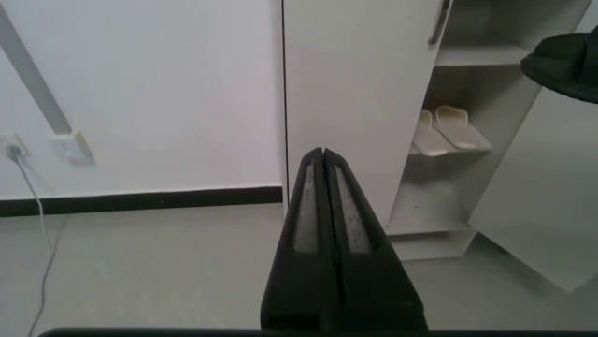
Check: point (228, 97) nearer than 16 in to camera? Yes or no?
No
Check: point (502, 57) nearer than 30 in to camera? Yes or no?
Yes
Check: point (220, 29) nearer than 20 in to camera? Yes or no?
No
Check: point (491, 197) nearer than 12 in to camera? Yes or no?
No
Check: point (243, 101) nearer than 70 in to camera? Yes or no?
Yes
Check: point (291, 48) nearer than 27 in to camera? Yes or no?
Yes
